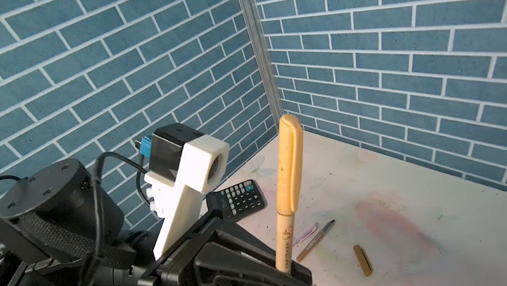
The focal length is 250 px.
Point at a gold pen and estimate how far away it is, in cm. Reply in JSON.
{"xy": [289, 125], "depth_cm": 13.3}
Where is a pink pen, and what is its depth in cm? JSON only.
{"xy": [311, 229], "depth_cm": 56.8}
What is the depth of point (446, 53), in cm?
44.7
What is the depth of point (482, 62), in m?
0.42
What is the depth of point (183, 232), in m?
0.19
